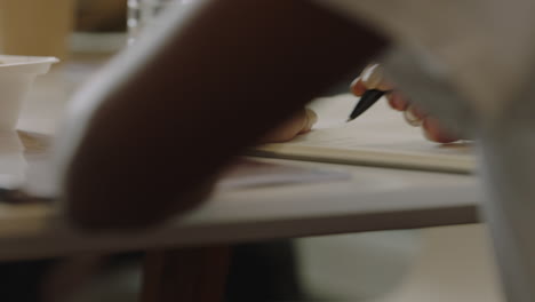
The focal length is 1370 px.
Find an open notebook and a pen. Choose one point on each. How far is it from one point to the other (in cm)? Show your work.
Open notebook: pixel (369, 141), depth ≈ 110.7 cm
Pen: pixel (366, 102), depth ≈ 115.8 cm
Difference across the image ≈ 3.3 cm
Depth difference = 115.8 - 110.7 = 5.1 cm
Distance = √(difference across the image² + depth difference²) = √(3.3² + 5.1²) = 6.1 cm
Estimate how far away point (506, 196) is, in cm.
78.2
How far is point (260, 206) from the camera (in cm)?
87.5
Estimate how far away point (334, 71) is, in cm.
72.3
